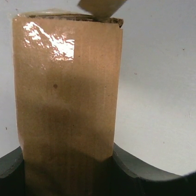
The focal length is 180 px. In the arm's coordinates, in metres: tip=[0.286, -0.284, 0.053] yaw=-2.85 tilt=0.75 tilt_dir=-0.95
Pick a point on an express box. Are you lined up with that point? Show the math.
Express box: pixel (67, 103)
Going straight down, the gripper lands at: (69, 134)
Gap right in the image: about 0.015 m
Gap up in the image: about 0.032 m
Image right, in the arm's axes = (cos(yaw), sin(yaw)) = (cos(-2.85), sin(-2.85)) = (-0.958, -0.287)
Image up, in the arm's axes = (-sin(yaw), cos(yaw)) = (0.287, -0.958)
Move = gap right * image right + gap up * image up = 0.015 * (-0.958, -0.287) + 0.032 * (0.287, -0.958) = (-0.005, -0.035) m
Goal = tip + move = (0.286, -0.284) + (-0.005, -0.035) = (0.281, -0.319) m
Distance to move = sqrt((-0.005)^2 + (-0.035)^2) = 0.035 m
Lined up (within 0.02 m)? 0.035 >= 0.02, so no
